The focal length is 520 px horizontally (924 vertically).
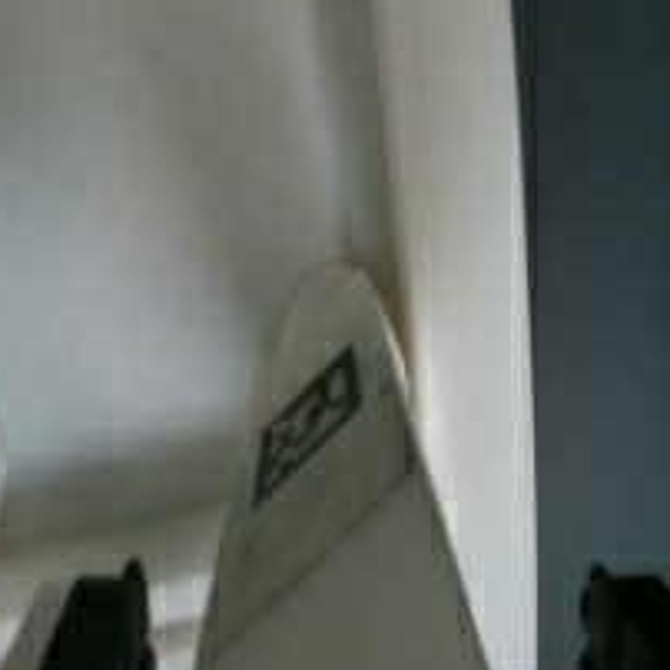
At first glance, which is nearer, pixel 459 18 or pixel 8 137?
pixel 459 18

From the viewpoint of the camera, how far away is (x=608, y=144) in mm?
146

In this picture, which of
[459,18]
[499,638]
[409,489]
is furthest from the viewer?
[499,638]

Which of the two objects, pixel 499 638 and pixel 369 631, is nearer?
pixel 369 631

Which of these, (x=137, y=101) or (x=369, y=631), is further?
(x=137, y=101)

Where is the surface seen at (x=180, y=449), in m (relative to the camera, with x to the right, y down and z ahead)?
(-0.045, 0.019, 0.151)

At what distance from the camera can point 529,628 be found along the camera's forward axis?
137mm

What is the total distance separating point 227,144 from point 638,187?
114mm

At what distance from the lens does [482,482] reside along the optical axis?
0.130 meters

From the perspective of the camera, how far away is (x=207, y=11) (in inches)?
5.34

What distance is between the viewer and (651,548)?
0.539 feet

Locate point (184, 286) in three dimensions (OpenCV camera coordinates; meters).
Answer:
(-0.042, -0.008, 0.145)

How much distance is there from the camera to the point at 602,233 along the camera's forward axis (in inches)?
5.88

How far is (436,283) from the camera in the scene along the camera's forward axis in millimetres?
123

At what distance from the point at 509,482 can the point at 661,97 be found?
0.245 feet

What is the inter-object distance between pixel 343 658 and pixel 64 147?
0.115 m

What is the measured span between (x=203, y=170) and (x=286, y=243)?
0.081 feet

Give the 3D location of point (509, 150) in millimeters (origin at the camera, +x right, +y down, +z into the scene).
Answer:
(39, -23, 117)

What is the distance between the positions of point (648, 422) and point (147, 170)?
5.92 inches

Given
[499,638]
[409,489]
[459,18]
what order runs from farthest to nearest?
[499,638] → [459,18] → [409,489]

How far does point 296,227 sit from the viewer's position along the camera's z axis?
0.143 metres

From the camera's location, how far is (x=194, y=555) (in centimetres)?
13.8

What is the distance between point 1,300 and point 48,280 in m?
0.014
